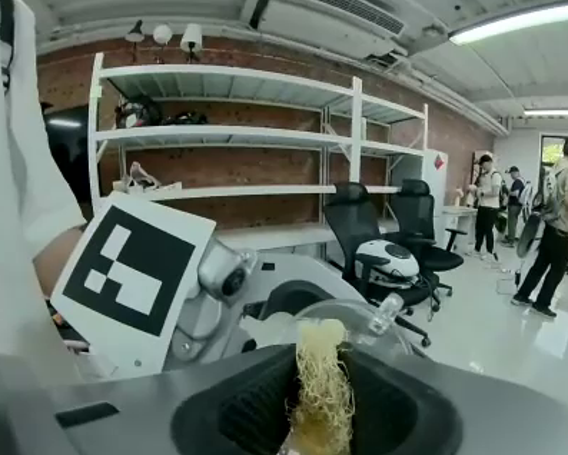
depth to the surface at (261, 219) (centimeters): 226.4
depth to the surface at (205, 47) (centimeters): 175.7
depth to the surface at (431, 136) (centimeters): 276.3
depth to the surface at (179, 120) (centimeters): 135.9
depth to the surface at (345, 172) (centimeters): 242.6
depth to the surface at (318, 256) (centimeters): 251.8
